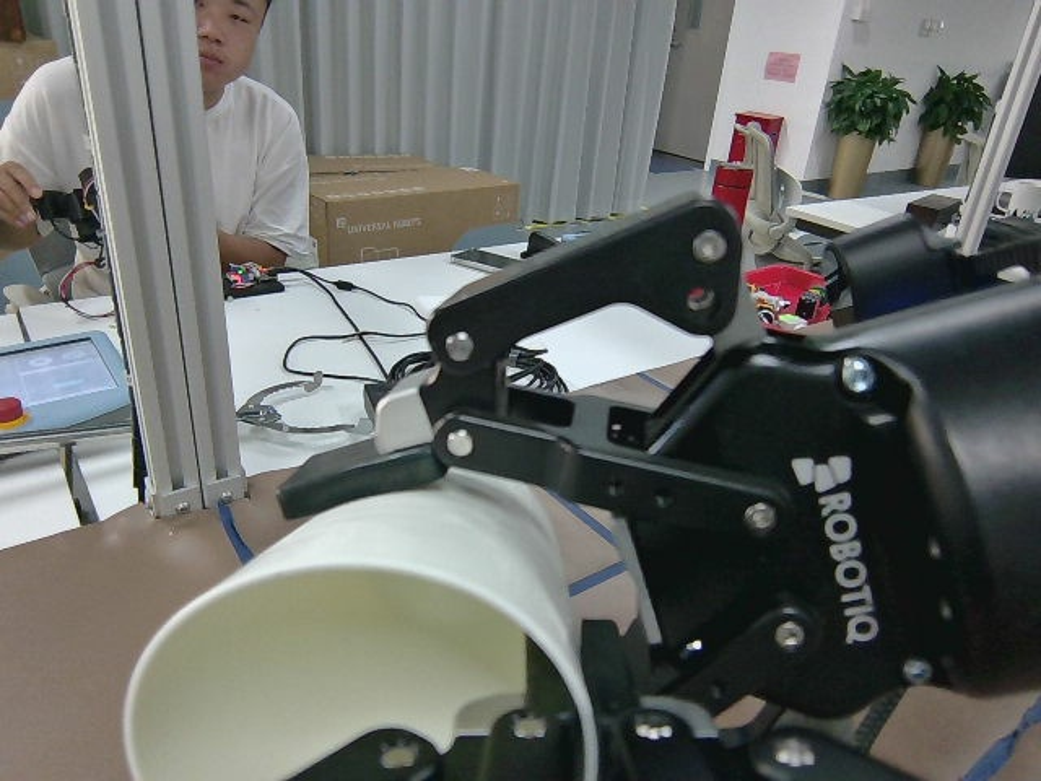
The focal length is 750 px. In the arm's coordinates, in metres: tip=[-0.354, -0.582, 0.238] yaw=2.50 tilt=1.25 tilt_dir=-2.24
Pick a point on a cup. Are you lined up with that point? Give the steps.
Cup: pixel (392, 610)
Going straight down, the gripper lands at: (583, 664)
Error right in the picture ≈ -0.046 m
Error up in the picture ≈ 0.034 m
Picture right, in the arm's axes = (cos(yaw), sin(yaw)) = (cos(2.50), sin(2.50)) = (-0.801, 0.598)
Picture up, in the arm's axes = (-sin(yaw), cos(yaw)) = (-0.598, -0.801)
Move = error right × picture right + error up × picture up = -0.046 × (-0.801, 0.598) + 0.034 × (-0.598, -0.801) = (0.017, -0.055) m
New position = tip + move = (-0.354, -0.582) + (0.017, -0.055) = (-0.337, -0.637) m
Length of the move = √(0.017² + (-0.055)²) = 0.058 m
Lined up (within 0.02 m)? 0.058 ≥ 0.02, so no
